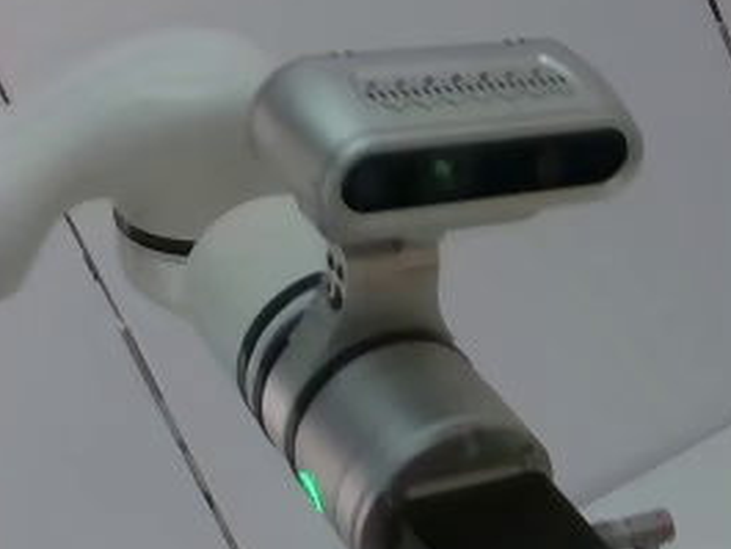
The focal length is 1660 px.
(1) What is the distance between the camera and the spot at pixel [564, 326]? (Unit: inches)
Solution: 39.3 in
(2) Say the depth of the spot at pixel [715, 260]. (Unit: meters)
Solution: 1.023 m
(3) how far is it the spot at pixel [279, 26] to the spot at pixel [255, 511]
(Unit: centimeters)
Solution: 27.3 cm
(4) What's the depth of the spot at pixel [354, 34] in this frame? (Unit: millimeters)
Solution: 967 mm
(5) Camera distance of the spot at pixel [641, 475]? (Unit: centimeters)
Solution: 100.7 cm
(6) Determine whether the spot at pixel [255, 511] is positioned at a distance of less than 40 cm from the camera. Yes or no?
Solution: no
